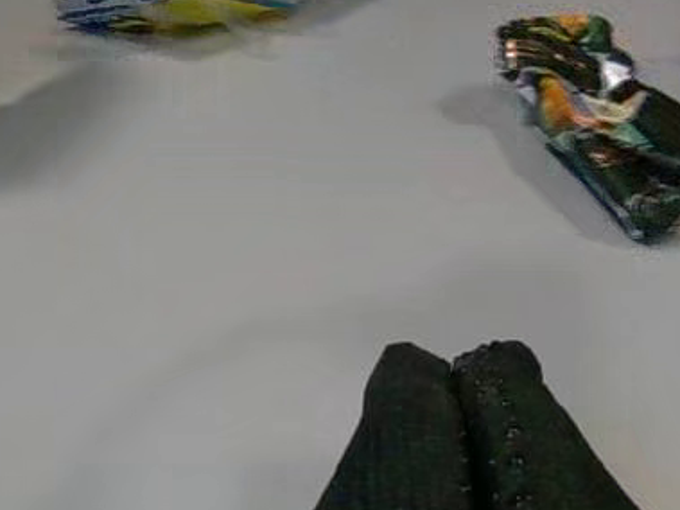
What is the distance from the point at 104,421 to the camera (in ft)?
0.574

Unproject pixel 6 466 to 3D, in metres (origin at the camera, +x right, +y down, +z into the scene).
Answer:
(-0.075, 0.048, 0.165)

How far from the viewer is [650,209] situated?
224 millimetres

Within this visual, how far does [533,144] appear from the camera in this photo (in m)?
0.282

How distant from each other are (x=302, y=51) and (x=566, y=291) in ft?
0.649

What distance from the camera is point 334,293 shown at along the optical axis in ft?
0.687

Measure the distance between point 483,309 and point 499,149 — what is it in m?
0.094

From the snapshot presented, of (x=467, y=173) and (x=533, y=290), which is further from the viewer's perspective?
(x=467, y=173)

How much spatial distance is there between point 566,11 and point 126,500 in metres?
0.361

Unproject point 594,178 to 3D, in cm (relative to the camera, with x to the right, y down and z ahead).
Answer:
(8.6, -2.6, 24.1)

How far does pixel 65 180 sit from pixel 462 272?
0.464ft

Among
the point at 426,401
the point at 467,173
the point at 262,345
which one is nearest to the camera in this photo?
the point at 426,401

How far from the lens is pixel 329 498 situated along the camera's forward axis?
67 millimetres

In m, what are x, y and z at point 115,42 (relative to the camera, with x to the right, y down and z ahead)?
(-0.107, -0.101, 0.365)

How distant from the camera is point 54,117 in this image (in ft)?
0.988

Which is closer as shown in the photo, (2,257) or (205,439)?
(205,439)

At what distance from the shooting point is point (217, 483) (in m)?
0.160

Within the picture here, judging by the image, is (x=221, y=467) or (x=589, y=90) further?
(x=589, y=90)

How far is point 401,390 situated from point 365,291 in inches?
5.21

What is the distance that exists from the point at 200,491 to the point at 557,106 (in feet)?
0.599

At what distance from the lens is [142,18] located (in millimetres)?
372

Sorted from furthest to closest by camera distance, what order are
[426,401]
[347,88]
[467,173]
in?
[347,88], [467,173], [426,401]

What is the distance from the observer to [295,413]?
0.575 ft
